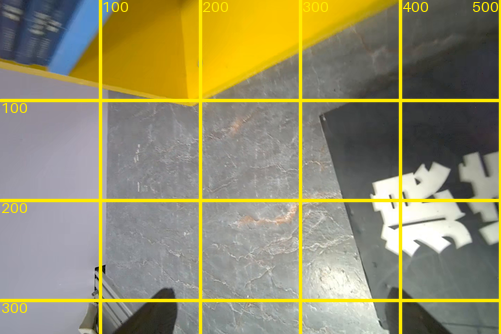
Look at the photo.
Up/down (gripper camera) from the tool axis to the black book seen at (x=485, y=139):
up
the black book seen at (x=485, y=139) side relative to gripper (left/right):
right
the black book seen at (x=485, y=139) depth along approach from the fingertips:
6 cm
